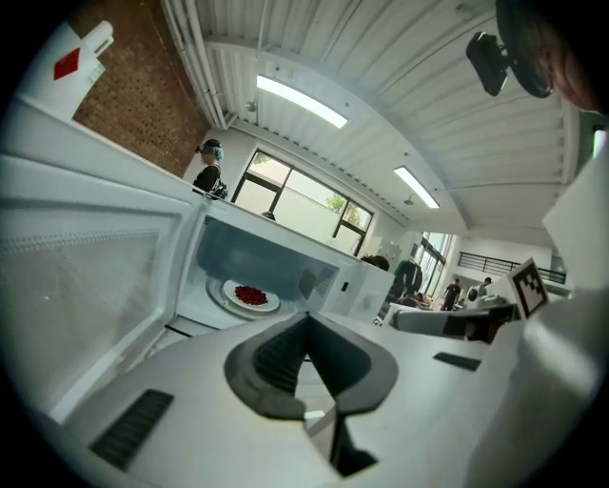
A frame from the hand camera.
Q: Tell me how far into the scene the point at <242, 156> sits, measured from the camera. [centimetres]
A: 231.7 centimetres
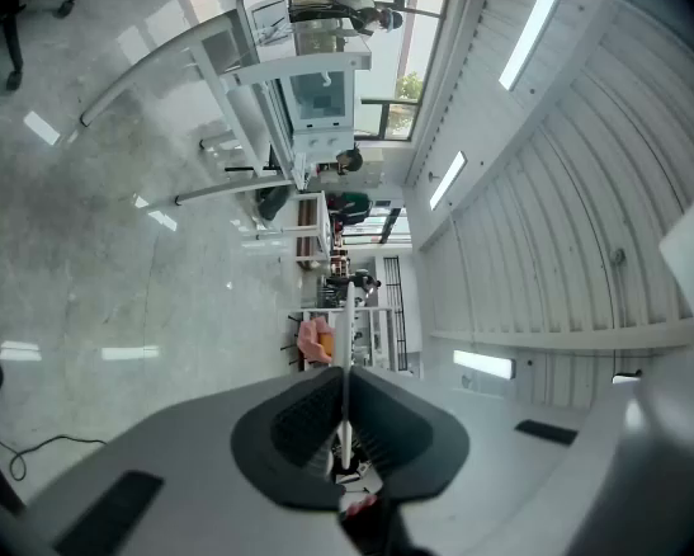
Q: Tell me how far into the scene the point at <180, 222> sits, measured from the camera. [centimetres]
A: 79.5 centimetres
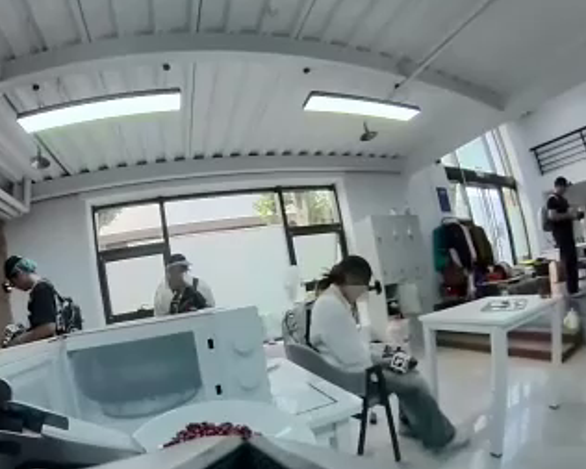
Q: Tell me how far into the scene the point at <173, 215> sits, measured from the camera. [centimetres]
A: 307.5 centimetres
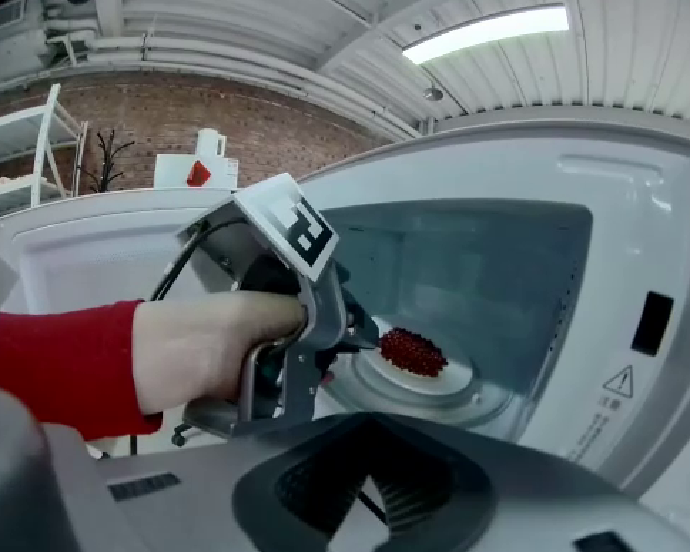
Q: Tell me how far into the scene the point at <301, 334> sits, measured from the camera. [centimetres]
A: 12.3 centimetres
